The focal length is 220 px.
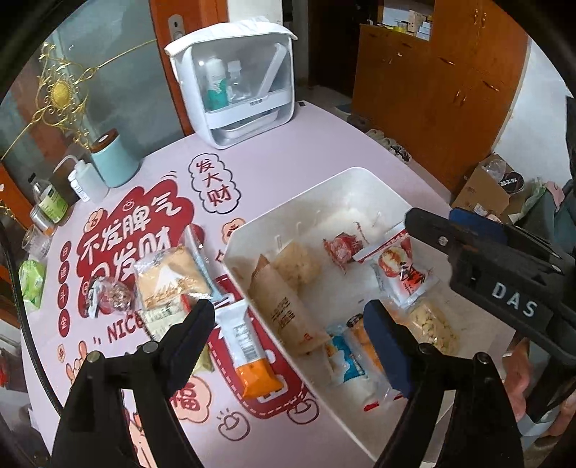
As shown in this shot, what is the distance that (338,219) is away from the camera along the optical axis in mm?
364

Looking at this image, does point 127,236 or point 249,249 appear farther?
point 127,236

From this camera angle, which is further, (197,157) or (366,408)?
(197,157)

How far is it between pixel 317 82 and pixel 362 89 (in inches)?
53.19

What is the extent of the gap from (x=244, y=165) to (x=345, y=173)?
241mm

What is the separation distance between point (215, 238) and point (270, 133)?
1.087ft

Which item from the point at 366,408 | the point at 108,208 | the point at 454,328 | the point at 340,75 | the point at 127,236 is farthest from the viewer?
the point at 340,75

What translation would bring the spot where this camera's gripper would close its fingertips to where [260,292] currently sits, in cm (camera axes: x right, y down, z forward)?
(-3.3, 2.7, 14.7)

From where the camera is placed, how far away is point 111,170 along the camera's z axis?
41.2cm

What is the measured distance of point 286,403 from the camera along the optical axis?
0.741 feet

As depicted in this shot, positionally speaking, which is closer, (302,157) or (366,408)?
(366,408)

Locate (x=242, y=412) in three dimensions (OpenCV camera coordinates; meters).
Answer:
(-0.055, 0.215, 0.219)

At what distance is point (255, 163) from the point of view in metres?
0.459

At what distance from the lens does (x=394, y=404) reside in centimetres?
20.9

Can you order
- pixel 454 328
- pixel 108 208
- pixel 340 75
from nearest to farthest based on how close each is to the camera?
1. pixel 454 328
2. pixel 108 208
3. pixel 340 75

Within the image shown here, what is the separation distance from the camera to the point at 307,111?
0.592 meters

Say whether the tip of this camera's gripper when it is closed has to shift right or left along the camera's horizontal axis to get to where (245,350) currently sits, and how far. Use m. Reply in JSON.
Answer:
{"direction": "left", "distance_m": 0.050}

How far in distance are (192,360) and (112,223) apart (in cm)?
48.3

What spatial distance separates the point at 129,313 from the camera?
287 mm

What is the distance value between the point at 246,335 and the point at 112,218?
42.2 cm

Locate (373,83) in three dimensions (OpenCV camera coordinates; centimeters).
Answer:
(78.0, -143.5, 148.3)

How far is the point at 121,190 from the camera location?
44.9cm

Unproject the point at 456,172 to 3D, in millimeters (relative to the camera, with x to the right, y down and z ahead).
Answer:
(1323, -559, 1276)

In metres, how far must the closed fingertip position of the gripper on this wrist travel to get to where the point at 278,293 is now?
0.133

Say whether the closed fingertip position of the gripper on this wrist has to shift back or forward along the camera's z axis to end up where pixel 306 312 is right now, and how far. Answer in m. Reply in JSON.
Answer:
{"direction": "forward", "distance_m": 0.115}

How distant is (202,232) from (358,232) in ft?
0.871

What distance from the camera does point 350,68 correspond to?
2000mm
